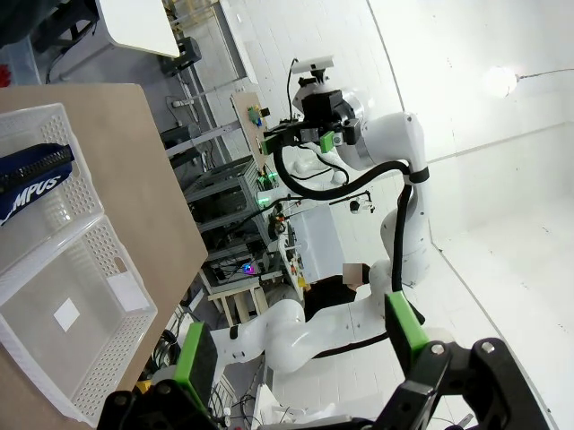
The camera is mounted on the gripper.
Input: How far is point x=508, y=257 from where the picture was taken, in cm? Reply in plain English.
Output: Estimated at 300 centimeters.
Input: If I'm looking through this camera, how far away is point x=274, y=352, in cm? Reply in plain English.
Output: About 82 centimeters.
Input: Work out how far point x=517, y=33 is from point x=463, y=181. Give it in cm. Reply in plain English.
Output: 215 centimeters
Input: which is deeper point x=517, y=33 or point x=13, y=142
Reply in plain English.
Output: Point x=517, y=33 is further.
